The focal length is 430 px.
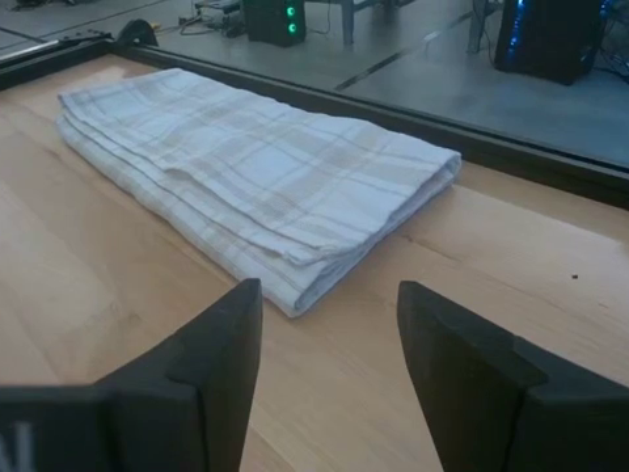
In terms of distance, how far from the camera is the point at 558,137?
211.0cm

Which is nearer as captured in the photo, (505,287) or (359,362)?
(359,362)

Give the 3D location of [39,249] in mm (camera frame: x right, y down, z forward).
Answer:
(-191, 10, 284)

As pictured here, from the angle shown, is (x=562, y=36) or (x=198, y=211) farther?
(x=562, y=36)

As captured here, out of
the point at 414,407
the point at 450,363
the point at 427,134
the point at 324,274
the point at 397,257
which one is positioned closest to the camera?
the point at 450,363

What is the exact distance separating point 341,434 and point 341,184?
154 millimetres

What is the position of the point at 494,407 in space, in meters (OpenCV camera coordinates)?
(0.027, 0.026, 0.066)

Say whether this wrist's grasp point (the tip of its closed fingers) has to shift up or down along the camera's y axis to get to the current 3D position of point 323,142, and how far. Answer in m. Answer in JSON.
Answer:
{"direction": "up", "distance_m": 0.088}

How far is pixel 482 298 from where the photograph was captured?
0.738 feet

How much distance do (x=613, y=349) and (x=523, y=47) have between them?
3002 millimetres

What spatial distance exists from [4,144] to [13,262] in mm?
219

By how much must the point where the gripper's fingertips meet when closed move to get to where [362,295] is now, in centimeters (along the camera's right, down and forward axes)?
(2.1, 1.4, 12.3)

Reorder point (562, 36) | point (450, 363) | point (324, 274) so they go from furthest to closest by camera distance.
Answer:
1. point (562, 36)
2. point (324, 274)
3. point (450, 363)

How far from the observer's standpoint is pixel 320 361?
0.668 ft

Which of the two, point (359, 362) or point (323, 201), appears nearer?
point (359, 362)

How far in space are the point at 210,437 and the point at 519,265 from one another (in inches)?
8.66

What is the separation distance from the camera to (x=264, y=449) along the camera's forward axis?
174 millimetres

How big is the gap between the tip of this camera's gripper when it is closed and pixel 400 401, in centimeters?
9.9

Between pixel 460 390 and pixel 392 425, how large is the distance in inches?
4.53

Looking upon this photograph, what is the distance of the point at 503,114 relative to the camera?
232.7cm

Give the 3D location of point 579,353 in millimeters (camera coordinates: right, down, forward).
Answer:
(120, 53, 198)

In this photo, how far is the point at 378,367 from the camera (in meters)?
0.199

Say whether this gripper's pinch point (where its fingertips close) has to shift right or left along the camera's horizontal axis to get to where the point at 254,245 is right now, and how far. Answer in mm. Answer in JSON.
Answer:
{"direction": "left", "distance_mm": 39}

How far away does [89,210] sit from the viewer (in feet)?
1.040

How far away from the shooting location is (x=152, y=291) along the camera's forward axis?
246mm

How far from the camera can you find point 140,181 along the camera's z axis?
31.5 cm

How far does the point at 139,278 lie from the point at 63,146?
0.786ft
